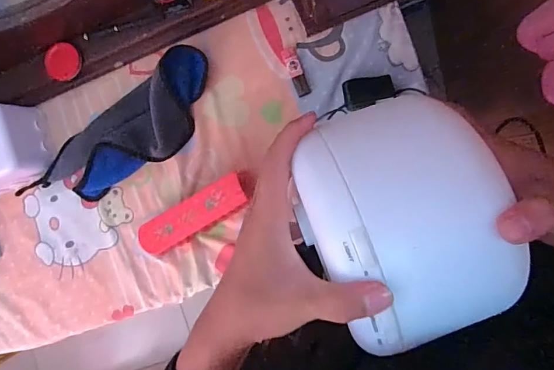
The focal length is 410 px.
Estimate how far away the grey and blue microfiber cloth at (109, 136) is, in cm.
68.6
